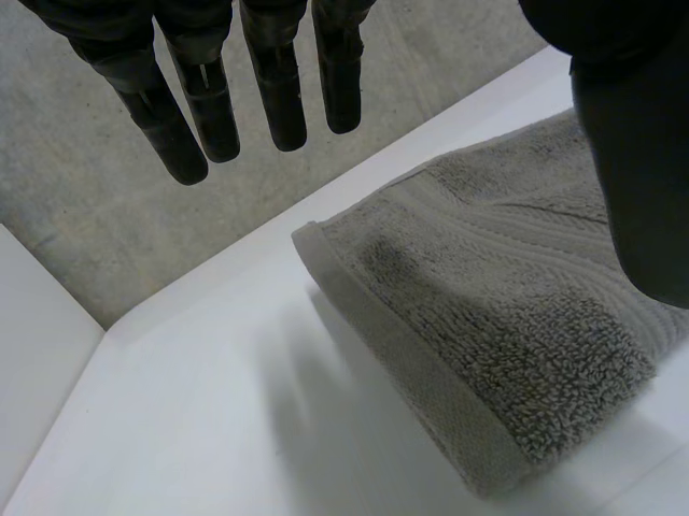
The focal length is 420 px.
**Relative to the camera, is pixel x=436, y=77 farther off than pixel x=220, y=276?
1: No
2: Yes**
2

**Tell me how far into the scene pixel x=280, y=187 sits, measured from the camera.
1: 40 cm
2: 61 cm**
2

**How far would I have to move to get from pixel x=436, y=77 to pixel x=280, y=187 in a straight line?
1: 6 cm
2: 59 cm
3: 13 cm
4: 28 cm**
4

**Depth reading at pixel x=64, y=385?
1: 66 cm
2: 45 cm**
2

